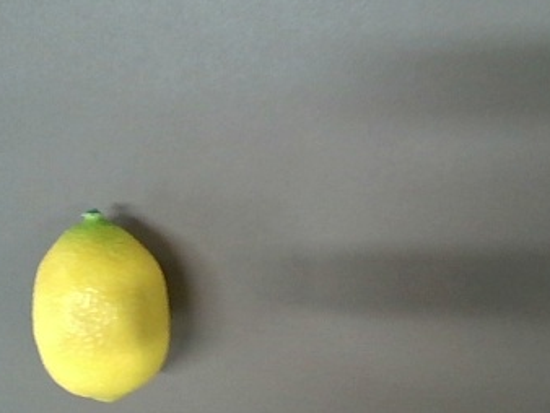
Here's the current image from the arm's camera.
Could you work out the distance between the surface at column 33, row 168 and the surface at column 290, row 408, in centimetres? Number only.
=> 18.5
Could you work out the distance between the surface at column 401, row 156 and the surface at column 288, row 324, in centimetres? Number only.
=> 10.4
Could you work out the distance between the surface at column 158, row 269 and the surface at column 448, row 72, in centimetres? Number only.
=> 16.4
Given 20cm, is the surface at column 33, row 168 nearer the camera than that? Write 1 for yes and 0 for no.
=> 0
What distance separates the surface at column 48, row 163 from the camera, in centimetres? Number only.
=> 32.9
